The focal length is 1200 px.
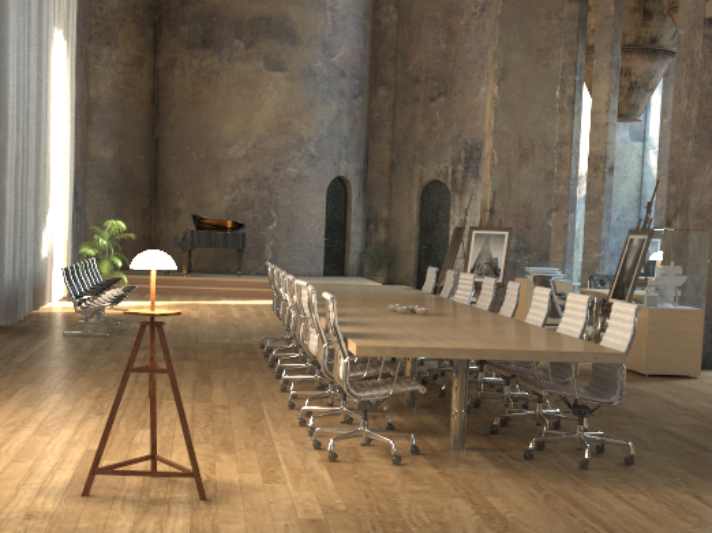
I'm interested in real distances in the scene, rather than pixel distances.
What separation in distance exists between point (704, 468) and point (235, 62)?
20.1 meters

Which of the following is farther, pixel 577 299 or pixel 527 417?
pixel 527 417

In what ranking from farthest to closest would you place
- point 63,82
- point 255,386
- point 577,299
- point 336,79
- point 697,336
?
point 336,79
point 63,82
point 697,336
point 255,386
point 577,299

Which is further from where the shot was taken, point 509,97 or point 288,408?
point 509,97

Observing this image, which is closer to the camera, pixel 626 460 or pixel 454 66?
pixel 626 460

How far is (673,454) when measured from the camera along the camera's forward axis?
321 inches

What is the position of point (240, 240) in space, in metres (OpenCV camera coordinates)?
(-2.42, -0.54, 25.10)

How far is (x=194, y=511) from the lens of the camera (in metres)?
5.87

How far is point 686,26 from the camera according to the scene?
14.0m

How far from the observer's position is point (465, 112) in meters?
27.2

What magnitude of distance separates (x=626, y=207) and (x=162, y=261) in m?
24.5

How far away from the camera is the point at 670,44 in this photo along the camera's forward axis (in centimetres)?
2257

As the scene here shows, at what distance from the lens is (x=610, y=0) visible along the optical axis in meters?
19.7

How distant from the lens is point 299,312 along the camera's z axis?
9.97 metres

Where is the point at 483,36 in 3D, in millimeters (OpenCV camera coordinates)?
(2783, -5059, 27047)

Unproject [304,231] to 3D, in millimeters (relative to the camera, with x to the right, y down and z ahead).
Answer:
(-1148, -778, 26714)

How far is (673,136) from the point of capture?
14226 mm

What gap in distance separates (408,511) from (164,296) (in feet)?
57.3

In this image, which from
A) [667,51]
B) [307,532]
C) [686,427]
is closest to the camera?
[307,532]

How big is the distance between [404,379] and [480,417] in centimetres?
185

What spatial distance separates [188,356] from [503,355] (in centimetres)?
634

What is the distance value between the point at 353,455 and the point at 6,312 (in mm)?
8524

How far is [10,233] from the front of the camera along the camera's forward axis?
48.7 feet
